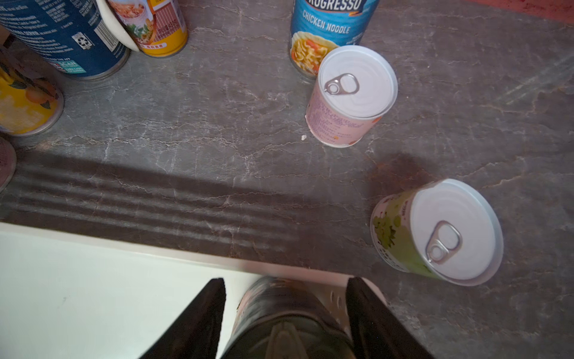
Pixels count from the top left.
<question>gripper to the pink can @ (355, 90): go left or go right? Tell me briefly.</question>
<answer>Going by the photo, right.</answer>
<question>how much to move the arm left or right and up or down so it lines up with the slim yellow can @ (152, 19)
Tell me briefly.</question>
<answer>About 14.0cm left and 13.1cm up.</answer>
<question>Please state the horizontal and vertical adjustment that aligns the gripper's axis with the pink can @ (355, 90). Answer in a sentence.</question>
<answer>Move the gripper 6.5cm right and 7.1cm up.</answer>
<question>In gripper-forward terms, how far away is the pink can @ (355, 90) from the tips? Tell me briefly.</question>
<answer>13.6cm more.</answer>
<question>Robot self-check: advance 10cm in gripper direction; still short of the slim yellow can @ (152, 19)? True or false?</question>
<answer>true</answer>
